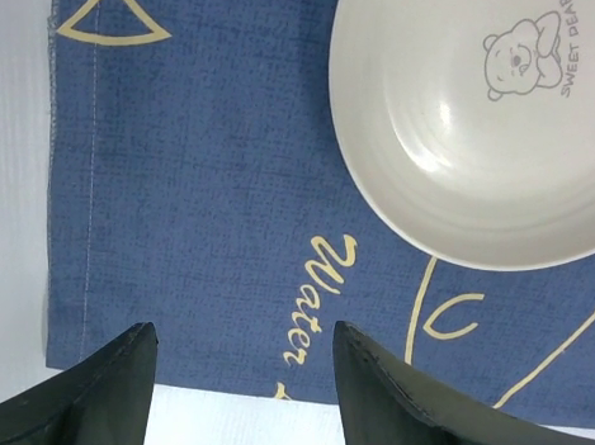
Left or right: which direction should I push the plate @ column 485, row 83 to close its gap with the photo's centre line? left
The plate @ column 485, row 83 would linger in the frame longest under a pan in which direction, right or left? right
